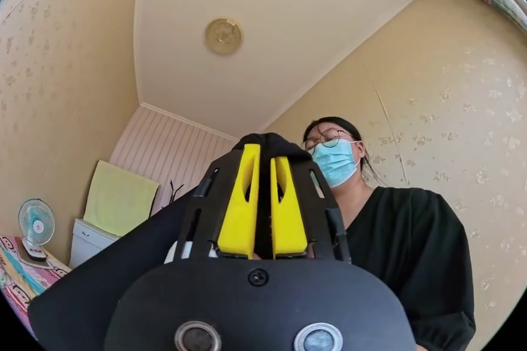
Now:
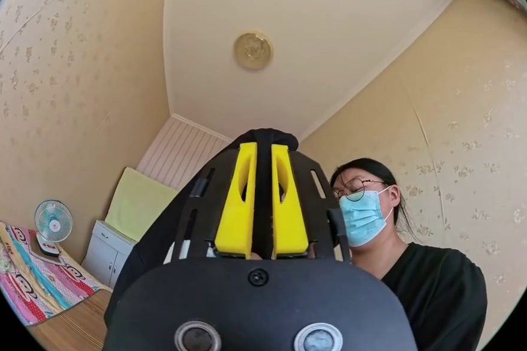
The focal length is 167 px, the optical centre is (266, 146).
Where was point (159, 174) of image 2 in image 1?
[132, 165]
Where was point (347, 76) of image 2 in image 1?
[314, 60]
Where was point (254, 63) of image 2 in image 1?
[225, 48]
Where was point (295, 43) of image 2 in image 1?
[264, 28]
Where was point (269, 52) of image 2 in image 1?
[239, 37]
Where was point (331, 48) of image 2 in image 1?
[299, 33]
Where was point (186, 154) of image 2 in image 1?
[158, 142]
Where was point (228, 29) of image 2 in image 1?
[199, 15]
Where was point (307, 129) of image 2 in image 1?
[277, 110]
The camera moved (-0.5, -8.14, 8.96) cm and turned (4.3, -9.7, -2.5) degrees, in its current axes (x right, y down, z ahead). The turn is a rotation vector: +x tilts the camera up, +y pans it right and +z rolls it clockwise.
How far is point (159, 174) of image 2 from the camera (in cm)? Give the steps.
Match in image 1: (132, 165)
Lens distortion: too large to triangulate
Depth: about 279.1 cm
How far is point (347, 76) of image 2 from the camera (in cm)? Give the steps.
Match in image 1: (314, 60)
Lens distortion: too large to triangulate
Depth: about 195.2 cm
